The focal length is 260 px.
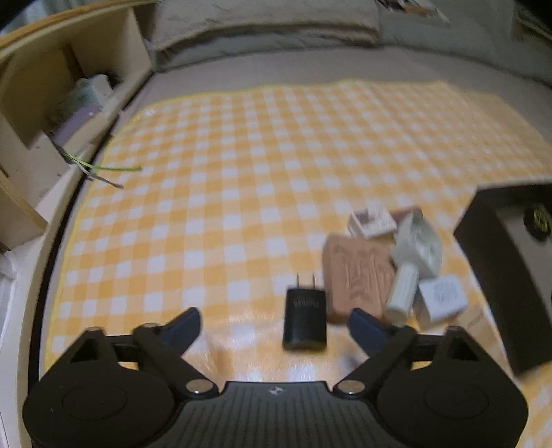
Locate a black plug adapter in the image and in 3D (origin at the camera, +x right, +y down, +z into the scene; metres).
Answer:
[304, 318], at (0.021, 0.045, 0.176)

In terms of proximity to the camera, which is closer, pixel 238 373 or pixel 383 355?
pixel 383 355

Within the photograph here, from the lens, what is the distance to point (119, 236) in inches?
9.91

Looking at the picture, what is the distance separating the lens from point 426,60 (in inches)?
21.08

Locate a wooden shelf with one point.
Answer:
(51, 103)

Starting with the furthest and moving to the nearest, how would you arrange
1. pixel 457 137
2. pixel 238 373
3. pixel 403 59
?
pixel 403 59, pixel 457 137, pixel 238 373

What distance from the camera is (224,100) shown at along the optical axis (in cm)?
41.1

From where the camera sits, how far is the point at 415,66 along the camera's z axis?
19.64 inches

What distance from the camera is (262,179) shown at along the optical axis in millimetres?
290

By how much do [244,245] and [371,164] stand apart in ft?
0.643

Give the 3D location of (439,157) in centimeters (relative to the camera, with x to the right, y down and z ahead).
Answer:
(23.9, -14.2, 30.1)

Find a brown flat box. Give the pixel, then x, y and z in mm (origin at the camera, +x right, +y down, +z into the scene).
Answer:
[355, 273], at (62, 15, 194)

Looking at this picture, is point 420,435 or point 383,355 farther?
point 383,355

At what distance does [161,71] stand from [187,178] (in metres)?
0.595

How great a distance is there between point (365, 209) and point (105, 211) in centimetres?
30.6

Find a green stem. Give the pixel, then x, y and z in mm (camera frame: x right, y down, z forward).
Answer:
(106, 168), at (-261, -134, 324)

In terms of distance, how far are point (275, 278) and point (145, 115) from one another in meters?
0.422

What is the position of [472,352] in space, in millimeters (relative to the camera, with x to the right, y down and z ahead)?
(72, 36, 69)

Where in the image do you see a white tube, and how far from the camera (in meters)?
(402, 293), 0.170 meters

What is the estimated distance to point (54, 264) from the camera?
0.808 feet

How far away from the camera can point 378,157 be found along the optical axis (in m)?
0.308

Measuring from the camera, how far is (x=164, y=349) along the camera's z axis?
80mm
